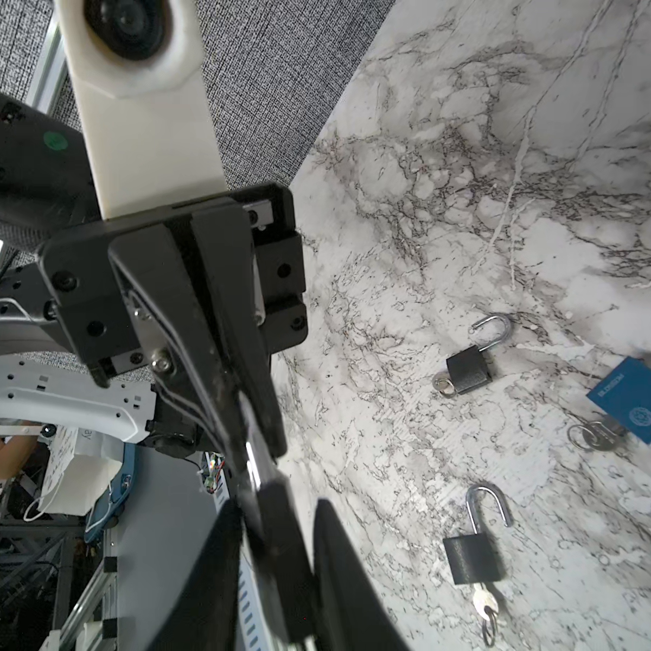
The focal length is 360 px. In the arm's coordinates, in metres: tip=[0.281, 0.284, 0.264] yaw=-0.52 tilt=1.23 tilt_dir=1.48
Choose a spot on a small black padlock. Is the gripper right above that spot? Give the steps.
Small black padlock: at (283, 541)
Where the gripper would land: (572, 540)
Offset right in the picture: about 0.015 m, after correcting for the viewing angle (in raw pixels, the point is left of the landing spot)
Offset up in the picture: about -0.005 m
Picture right, in the arm's axes = (cos(yaw), sin(yaw)) = (cos(-0.52), sin(-0.52)) = (0.868, -0.497)
Picture up, in the arm's axes = (-sin(yaw), cos(yaw)) = (0.497, 0.868)
Move = offset right * picture right + offset up * picture up = 0.015 * (0.868, -0.497) + (-0.005) * (0.497, 0.868) = (0.011, -0.012) m
Target = tip + move = (0.281, 0.284) + (0.011, -0.012) = (0.292, 0.272) m
Length of the move = sqrt(0.011^2 + (-0.012)^2) = 0.016 m
Lined up (within 0.02 m)? 0.016 < 0.02, so yes
